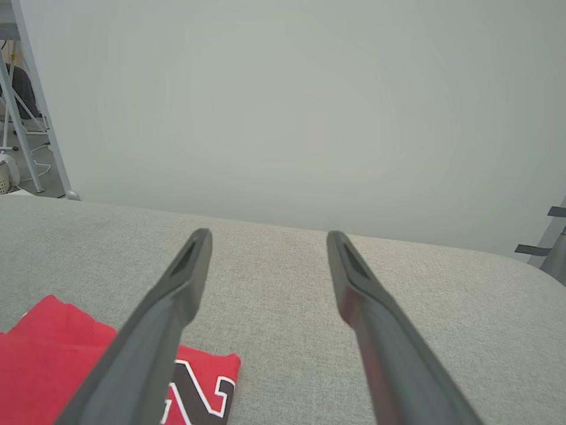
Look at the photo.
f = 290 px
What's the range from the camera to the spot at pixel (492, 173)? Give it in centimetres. roughly 53.6 cm
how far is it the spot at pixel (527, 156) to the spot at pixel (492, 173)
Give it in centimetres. roughly 5.8 cm
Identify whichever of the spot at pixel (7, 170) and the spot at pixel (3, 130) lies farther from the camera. the spot at pixel (3, 130)
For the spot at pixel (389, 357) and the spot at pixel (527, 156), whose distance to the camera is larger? the spot at pixel (527, 156)
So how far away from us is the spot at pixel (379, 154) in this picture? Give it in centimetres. roughly 53.7 cm
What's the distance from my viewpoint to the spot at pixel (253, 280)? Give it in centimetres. roughly 32.3 cm
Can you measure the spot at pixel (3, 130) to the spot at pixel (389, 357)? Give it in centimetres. roughly 246.9 cm
